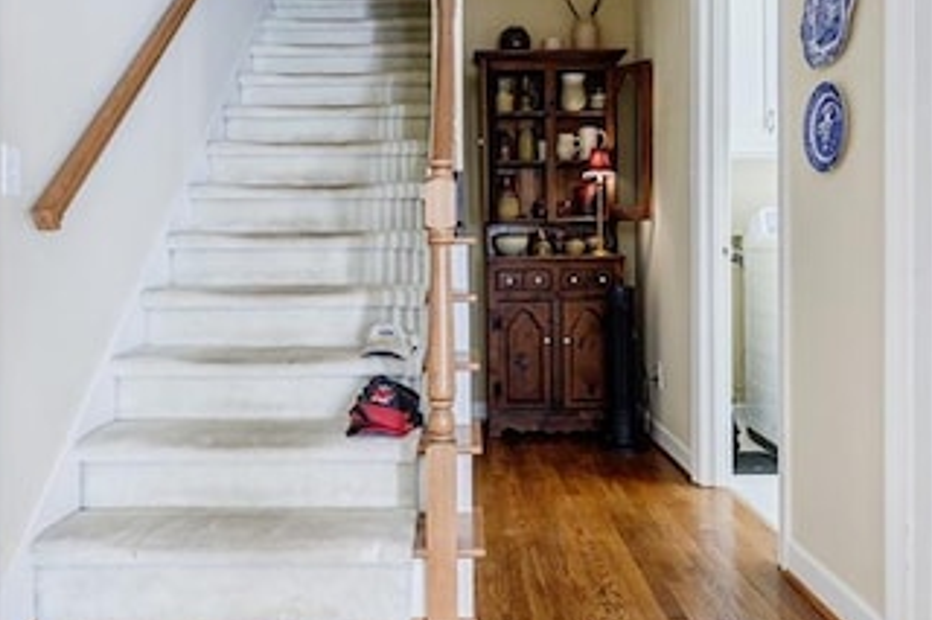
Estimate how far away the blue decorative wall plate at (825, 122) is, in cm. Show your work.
Edges: (825, 81), (825, 173)
Physical size ~ 22.4 cm
Size in pixels = 173 - 81 = 92 px
Focal length ~ 900 px
Distance = focal length * physical size / size in pixels = 900 * 22.4 / 92 = 219.1 cm
